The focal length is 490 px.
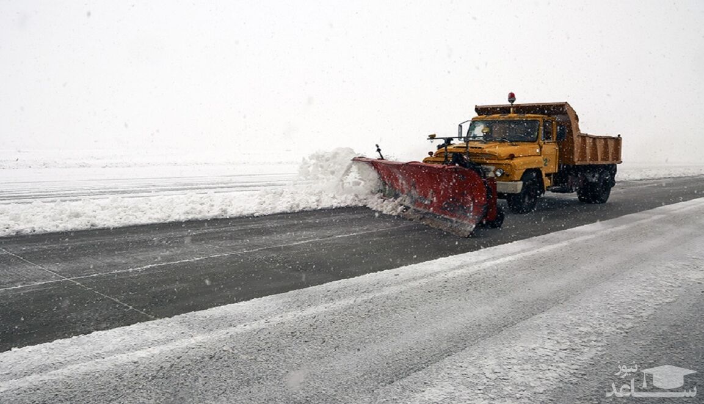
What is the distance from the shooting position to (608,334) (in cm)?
384

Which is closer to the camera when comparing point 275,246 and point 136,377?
point 136,377

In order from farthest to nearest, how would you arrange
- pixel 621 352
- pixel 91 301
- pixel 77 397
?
pixel 91 301 > pixel 621 352 > pixel 77 397

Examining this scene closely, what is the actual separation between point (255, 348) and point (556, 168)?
394 inches

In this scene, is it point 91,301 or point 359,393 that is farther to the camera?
point 91,301

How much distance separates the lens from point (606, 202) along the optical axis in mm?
13805

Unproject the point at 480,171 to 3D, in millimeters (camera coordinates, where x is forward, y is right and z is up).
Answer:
(10289, 2697, 639)

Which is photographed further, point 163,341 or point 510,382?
point 163,341

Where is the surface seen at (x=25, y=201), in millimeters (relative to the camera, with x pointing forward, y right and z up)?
(12727, -8458, 16)

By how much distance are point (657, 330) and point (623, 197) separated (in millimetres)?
12601

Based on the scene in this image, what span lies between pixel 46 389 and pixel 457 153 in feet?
28.8

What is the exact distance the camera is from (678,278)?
5574 millimetres

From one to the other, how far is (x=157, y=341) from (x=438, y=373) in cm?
207

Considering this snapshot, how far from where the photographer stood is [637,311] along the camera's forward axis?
441cm

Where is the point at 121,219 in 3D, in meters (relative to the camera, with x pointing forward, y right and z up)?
(9.41, -4.40, -0.34)

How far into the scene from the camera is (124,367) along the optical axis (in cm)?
322

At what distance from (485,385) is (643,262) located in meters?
4.46

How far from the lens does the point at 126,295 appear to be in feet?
16.1

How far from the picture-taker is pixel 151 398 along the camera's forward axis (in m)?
2.81

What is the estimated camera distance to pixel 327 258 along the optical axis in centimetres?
665

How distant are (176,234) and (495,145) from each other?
6.78 m

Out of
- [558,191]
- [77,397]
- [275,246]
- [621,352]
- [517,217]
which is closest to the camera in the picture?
[77,397]

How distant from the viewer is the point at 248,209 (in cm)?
1092
